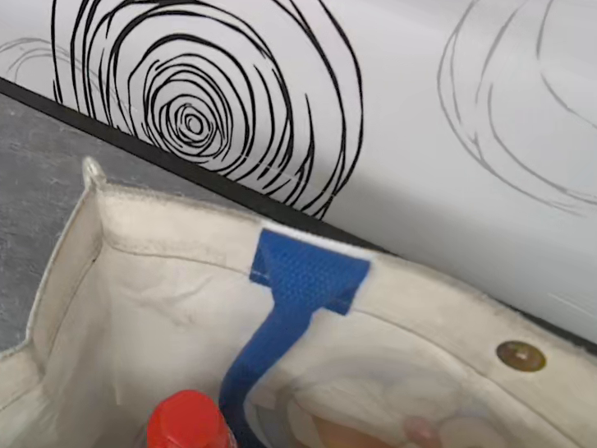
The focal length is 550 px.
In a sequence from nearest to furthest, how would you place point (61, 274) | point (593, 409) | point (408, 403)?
point (61, 274) < point (593, 409) < point (408, 403)

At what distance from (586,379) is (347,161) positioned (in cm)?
32.6

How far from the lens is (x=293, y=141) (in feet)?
1.679

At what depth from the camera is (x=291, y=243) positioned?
19.9 centimetres

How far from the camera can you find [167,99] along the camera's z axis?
1.732ft

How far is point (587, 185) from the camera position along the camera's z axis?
0.458 m

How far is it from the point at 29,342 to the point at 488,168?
38.5 centimetres

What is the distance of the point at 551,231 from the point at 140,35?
361mm

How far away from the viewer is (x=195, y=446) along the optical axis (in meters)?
0.181

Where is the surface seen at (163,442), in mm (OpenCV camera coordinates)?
(-46, 71, 182)

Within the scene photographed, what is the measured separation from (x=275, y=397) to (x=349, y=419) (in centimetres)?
3.4

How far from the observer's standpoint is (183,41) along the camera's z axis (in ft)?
1.591

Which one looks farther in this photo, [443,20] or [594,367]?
[443,20]

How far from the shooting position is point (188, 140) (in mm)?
547

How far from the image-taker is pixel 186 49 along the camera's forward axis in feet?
1.610

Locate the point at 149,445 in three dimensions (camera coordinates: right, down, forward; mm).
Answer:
(-54, 75, 188)

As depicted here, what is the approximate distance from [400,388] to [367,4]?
27.1cm

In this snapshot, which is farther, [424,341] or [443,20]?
[443,20]

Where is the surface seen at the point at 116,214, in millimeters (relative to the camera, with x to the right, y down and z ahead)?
(-70, -4, 202)

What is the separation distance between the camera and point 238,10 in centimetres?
45.3

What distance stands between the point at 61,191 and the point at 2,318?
13.1 cm

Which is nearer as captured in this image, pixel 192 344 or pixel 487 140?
pixel 192 344

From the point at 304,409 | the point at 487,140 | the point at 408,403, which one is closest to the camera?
the point at 408,403
